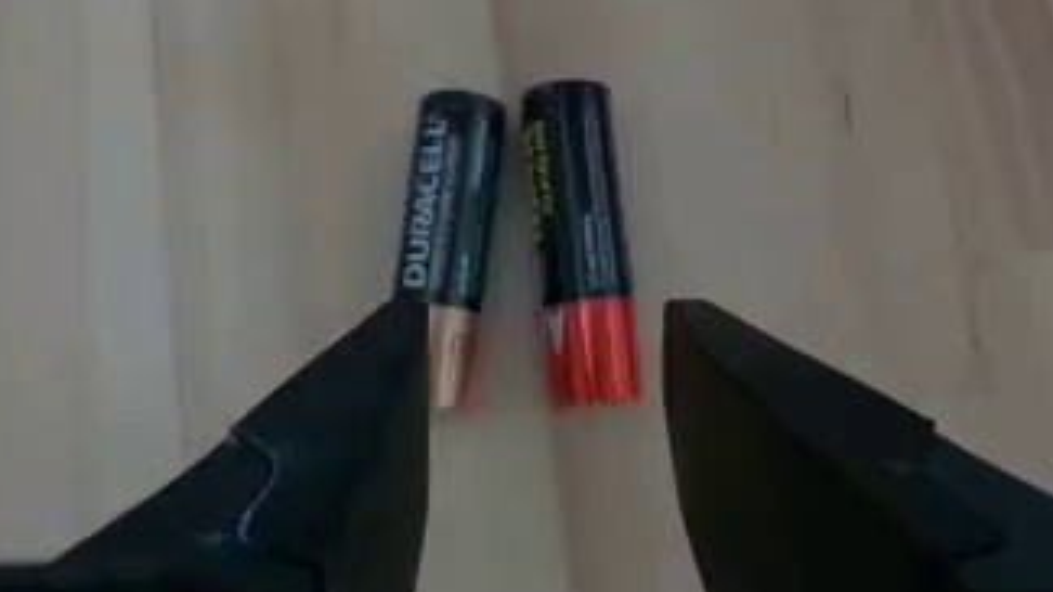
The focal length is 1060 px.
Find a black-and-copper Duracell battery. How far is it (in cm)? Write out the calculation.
Location: (463, 125)
Opposite edges: (402, 243), (486, 254)
Apparent size = sqrt((486 - 402)**2 + (254 - 243)**2) = 85 px
Physical size ~ 1.3 cm
Distance from the camera = focal length * physical size / apparent size = 1060 * 1.3 / 85 = 16.2 cm
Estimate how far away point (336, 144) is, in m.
0.17
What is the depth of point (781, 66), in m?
0.17
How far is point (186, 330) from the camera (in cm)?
16.8
